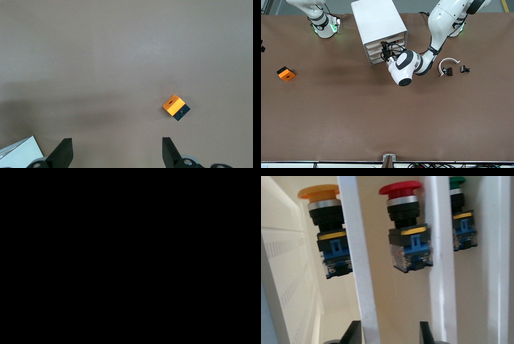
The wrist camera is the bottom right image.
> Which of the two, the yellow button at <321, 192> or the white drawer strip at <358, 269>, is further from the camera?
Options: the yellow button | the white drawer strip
the yellow button
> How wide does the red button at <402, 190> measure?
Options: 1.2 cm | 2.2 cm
1.2 cm
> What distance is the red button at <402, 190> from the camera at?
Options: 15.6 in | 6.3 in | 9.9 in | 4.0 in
6.3 in
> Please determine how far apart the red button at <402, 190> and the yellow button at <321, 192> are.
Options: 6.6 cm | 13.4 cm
6.6 cm
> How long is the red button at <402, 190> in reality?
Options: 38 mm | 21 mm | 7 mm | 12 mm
38 mm
